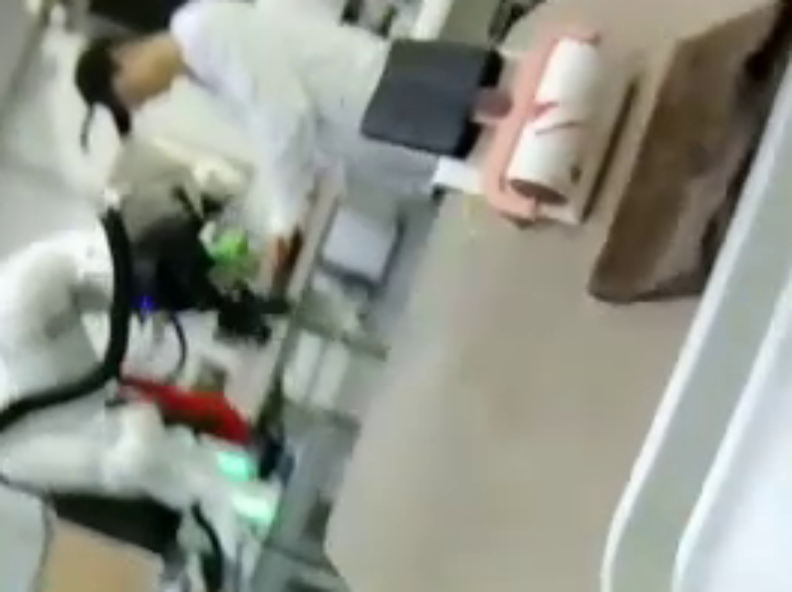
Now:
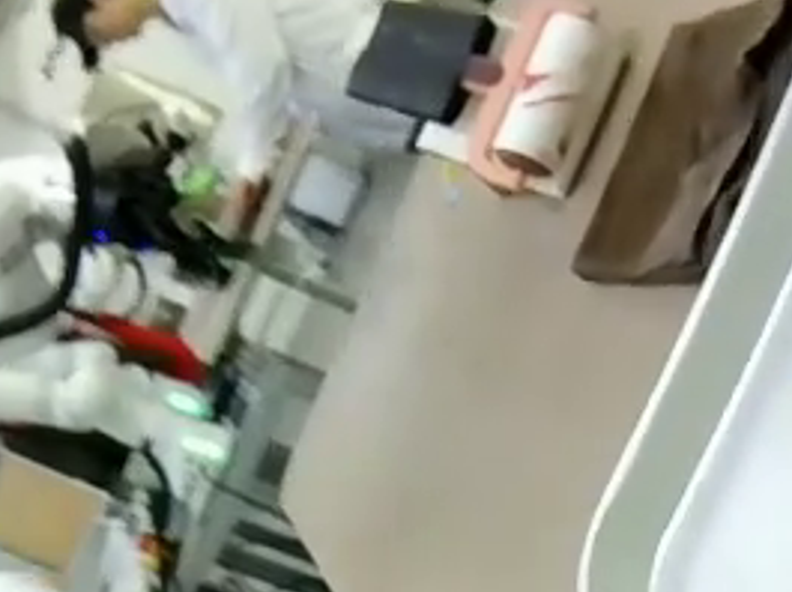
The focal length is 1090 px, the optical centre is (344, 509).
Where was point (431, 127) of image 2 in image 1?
[446, 162]
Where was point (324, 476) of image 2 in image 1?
[365, 518]
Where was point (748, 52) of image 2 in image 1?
[746, 59]
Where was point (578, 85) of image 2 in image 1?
[586, 111]
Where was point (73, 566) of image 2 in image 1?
out of view
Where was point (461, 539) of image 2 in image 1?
[498, 567]
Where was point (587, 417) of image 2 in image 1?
[612, 435]
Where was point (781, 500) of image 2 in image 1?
out of view
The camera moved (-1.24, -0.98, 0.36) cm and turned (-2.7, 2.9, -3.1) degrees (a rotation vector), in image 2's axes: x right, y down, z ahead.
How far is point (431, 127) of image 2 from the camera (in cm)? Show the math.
Same point in image 1: (446, 162)
Lens distortion: too large to triangulate
Depth by eye ~ 73.0 cm
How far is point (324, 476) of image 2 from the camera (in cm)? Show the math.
Same point in image 1: (365, 518)
Lens distortion: small
Corrected for the turn = (365, 518) rotated by (2.7, -2.9, 3.1) degrees = (311, 466)
Parallax in x = 311 - 324 = -13 px
Pixels from centre = 311 - 344 = -33 px
Depth = (focal length * move right - pixels from centre * move ahead) / parallax = (1090 * (-1.24) - (-33) * 0.36) / (-13) = (-1351.6 - (-11.88)) / (-13) = -1339.72 / (-13) = 103.1 cm
